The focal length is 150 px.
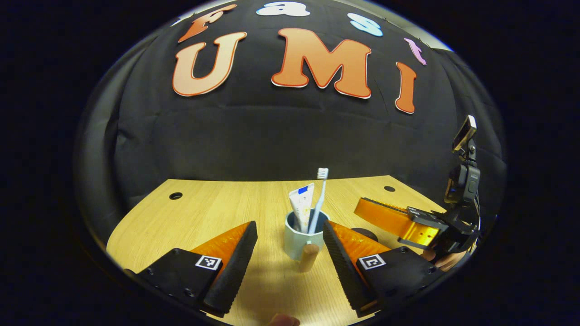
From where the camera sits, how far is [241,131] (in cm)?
49.1

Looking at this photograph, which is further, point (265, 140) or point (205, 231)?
point (265, 140)

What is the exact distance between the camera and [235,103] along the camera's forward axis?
0.44m

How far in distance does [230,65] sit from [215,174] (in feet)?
1.66

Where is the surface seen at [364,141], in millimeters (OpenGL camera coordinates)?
(319, 115, -554)

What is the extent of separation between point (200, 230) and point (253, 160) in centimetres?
35.1

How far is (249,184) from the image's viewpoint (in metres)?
0.57

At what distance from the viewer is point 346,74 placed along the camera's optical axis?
0.42 m

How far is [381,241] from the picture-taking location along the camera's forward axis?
27.3cm

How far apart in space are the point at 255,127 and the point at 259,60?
286 millimetres

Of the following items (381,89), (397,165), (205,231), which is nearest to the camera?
(205,231)

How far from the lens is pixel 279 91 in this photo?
1.432 ft

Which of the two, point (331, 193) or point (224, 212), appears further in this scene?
point (331, 193)

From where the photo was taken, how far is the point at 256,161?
554mm

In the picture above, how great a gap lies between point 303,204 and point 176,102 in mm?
631

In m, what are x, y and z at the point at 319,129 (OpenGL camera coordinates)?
(0.111, 0.150, -0.517)

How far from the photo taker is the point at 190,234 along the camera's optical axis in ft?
0.86

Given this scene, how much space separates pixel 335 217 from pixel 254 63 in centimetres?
63.6

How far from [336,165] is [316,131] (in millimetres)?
196

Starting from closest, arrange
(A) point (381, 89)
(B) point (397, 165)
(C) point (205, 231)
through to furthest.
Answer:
(C) point (205, 231) < (A) point (381, 89) < (B) point (397, 165)

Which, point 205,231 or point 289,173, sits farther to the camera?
point 289,173

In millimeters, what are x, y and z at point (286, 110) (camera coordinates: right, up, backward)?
(-14, 215, -473)

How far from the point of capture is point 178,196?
1.389 ft
